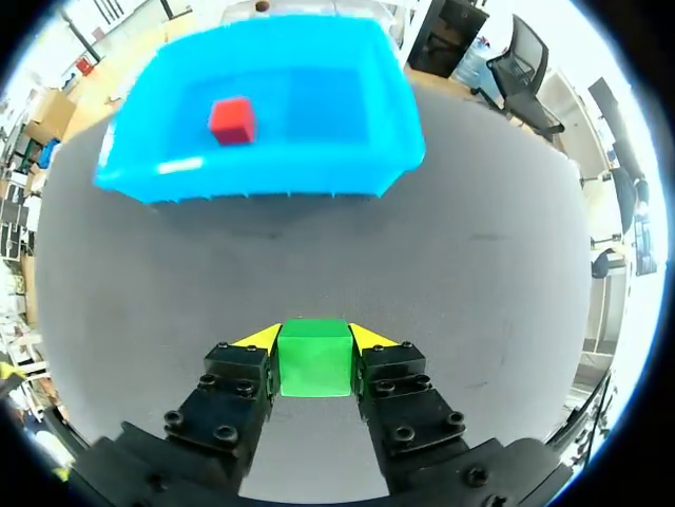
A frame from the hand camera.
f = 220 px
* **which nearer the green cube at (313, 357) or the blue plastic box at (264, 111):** The green cube
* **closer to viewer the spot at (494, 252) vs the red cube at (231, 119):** The red cube at (231, 119)
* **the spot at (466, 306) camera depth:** 168 mm
